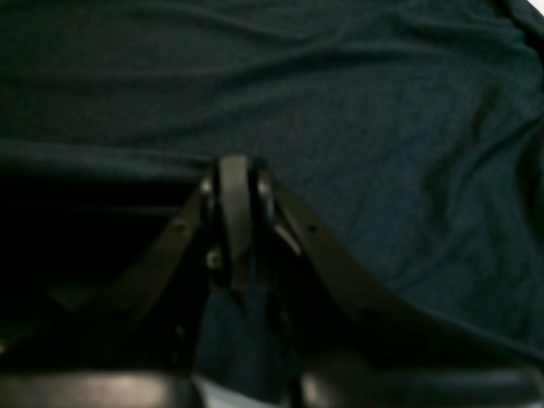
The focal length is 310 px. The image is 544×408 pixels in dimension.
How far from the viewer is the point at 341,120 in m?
0.21

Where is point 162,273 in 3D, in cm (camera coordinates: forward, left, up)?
(6.6, 2.4, -1.5)

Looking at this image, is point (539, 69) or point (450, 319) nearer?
point (450, 319)

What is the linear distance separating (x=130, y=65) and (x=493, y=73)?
267 mm

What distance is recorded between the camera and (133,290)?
6.0cm

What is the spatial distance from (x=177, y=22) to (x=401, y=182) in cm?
20.4

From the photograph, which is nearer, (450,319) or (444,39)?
(450,319)

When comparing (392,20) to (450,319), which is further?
(392,20)

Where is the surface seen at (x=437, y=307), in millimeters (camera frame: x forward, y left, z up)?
(177, -90, -57)

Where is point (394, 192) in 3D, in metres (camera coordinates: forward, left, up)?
(0.199, -0.075, 0.007)

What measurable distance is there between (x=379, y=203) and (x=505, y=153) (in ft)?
0.31

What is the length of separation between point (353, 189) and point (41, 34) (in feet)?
0.85

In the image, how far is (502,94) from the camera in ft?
0.76

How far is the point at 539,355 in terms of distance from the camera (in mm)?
174

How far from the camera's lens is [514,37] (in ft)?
0.84

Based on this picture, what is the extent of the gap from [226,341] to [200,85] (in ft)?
0.55

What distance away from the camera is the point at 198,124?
206mm

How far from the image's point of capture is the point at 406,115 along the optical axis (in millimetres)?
219

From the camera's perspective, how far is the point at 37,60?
0.707 ft

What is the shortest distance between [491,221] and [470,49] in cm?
13.9

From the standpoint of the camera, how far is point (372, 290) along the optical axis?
0.206 ft
